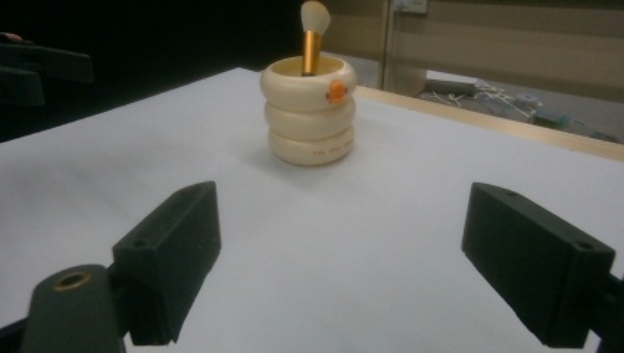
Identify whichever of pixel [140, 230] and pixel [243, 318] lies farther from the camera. Pixel [243, 318].
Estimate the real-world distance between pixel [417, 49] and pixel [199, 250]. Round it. Approximately 187 cm.
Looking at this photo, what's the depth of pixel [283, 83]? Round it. Approximately 31 cm.
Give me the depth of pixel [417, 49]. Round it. Approximately 171 cm.
